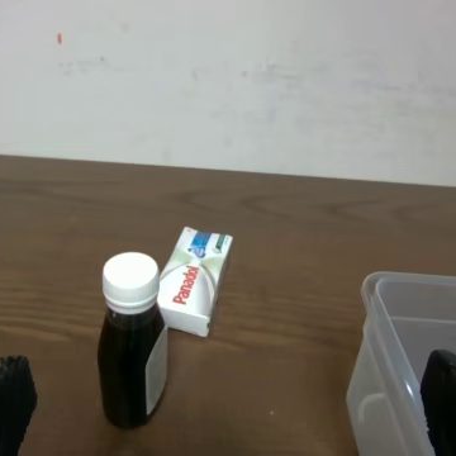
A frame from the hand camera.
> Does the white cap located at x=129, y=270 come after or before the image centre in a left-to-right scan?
before
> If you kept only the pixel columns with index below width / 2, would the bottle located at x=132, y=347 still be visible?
yes
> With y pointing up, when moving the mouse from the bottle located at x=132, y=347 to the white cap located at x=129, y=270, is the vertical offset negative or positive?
positive
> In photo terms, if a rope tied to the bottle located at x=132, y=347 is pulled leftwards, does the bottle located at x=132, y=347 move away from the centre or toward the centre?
away from the centre
